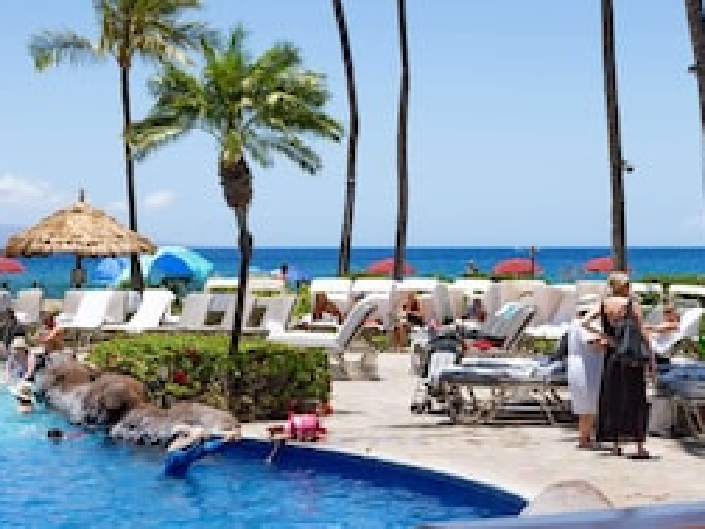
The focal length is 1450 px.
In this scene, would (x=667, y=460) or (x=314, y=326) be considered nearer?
(x=667, y=460)

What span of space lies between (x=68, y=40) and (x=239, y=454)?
2823 centimetres

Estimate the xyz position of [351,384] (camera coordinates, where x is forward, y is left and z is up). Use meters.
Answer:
(19.24, 0.01, -1.57)

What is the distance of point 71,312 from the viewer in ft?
92.9

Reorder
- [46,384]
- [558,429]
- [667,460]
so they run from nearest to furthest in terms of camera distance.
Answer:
[667,460] → [558,429] → [46,384]

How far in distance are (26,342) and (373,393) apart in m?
7.37

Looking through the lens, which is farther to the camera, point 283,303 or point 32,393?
point 283,303

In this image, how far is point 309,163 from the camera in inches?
903

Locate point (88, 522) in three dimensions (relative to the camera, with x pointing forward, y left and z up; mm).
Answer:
(12249, 2191, -2127)

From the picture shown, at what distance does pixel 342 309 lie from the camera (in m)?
27.6

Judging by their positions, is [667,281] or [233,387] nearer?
[233,387]

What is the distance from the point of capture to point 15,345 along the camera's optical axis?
21.8 meters

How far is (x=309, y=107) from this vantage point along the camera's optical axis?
854 inches

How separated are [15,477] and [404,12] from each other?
24.8 m

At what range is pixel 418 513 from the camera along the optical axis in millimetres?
11846

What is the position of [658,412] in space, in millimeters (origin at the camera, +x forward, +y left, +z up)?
(13479, -2837, -1367)

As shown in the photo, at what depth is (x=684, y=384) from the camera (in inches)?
521

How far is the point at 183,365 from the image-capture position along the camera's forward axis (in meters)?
16.5

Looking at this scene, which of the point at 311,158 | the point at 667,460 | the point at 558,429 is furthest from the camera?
the point at 311,158

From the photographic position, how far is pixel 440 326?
21814mm

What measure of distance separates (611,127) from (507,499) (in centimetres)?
1891

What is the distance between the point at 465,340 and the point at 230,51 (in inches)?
228

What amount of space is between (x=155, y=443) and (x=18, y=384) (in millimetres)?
5198
